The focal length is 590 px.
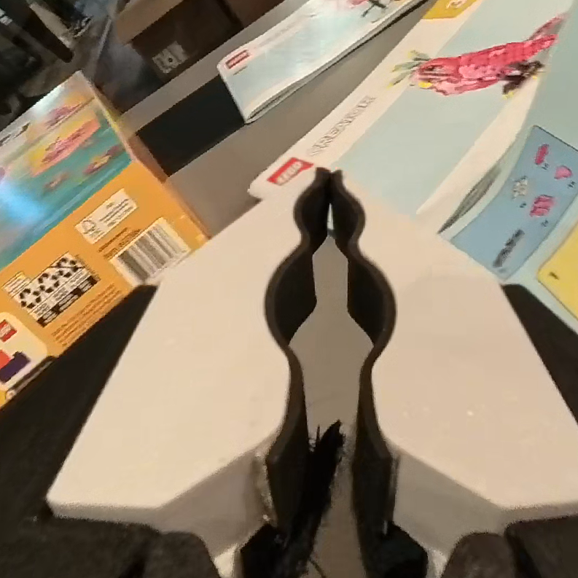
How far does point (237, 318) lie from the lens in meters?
0.09

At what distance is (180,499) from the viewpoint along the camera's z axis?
6.8 cm

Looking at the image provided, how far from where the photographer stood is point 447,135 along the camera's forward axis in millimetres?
259

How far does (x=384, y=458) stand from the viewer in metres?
0.07

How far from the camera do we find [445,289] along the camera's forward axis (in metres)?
0.09

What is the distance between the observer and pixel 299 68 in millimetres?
391

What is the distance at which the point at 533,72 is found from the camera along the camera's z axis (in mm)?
252

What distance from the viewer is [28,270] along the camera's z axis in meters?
0.29

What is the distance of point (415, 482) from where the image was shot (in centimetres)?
7.0
